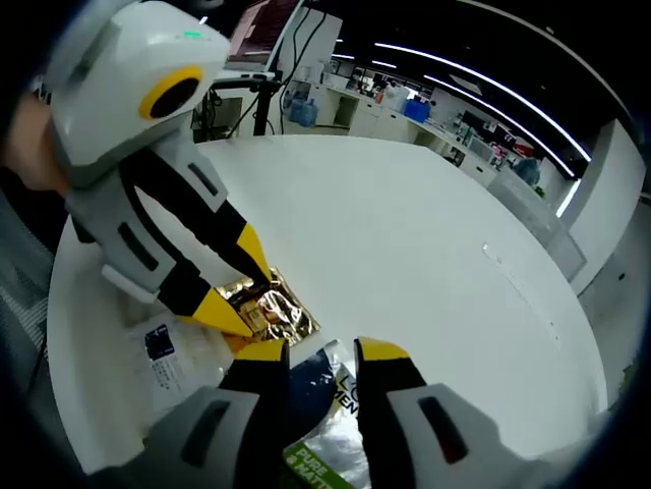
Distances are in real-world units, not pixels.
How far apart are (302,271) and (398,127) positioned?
2.478 m

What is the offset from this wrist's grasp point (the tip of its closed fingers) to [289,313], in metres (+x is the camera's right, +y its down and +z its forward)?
(-0.036, -0.005, 0.021)

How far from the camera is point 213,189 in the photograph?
0.389ft

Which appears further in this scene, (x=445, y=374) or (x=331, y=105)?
(x=331, y=105)

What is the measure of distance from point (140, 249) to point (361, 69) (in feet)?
20.128

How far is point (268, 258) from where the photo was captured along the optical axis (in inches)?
7.12

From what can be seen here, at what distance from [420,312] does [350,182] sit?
220 millimetres

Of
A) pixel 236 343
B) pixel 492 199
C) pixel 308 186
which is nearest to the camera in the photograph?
pixel 236 343

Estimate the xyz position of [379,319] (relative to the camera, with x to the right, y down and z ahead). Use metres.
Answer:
(0.046, 0.062, 0.163)

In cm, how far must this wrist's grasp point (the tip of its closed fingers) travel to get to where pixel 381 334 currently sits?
4.6

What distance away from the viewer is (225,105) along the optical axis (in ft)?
4.971

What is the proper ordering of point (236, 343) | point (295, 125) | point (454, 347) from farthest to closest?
point (295, 125) > point (454, 347) > point (236, 343)

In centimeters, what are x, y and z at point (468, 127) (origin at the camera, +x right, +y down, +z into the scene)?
(317.6, -254.2, 336.0)

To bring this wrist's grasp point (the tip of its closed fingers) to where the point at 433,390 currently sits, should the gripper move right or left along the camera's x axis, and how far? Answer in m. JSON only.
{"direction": "right", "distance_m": 0.025}

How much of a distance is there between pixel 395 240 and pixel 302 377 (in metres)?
0.184

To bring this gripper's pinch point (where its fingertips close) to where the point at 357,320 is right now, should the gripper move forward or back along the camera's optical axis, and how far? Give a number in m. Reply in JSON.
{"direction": "forward", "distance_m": 0.031}

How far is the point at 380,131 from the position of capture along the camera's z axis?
224.9 cm

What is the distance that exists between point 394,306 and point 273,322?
10.4 centimetres

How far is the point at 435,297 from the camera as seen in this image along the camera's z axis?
0.636 ft

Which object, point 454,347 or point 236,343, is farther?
point 454,347

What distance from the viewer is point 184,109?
0.065 m

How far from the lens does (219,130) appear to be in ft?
5.351

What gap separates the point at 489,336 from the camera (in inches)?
6.67

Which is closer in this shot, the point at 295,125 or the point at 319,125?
the point at 295,125

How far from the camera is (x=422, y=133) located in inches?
91.44

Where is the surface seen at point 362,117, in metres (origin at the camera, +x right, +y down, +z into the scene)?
(0.508, -1.631, 2.386)

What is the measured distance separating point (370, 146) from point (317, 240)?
1.399 feet
